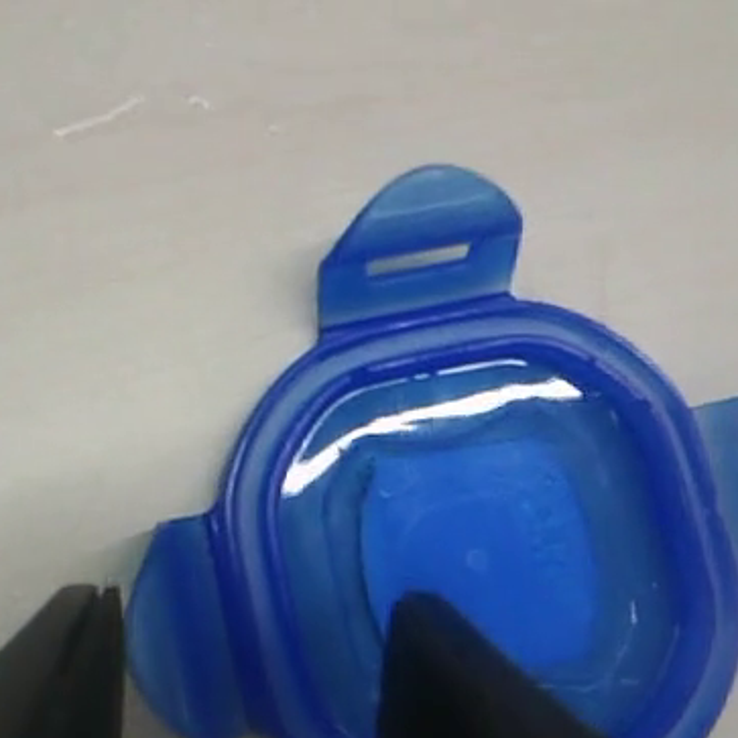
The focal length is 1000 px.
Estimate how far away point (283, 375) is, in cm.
16.6
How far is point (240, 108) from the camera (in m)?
0.178
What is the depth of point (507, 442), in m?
0.170
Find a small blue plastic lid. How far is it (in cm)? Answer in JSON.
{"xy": [470, 446], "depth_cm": 16.9}
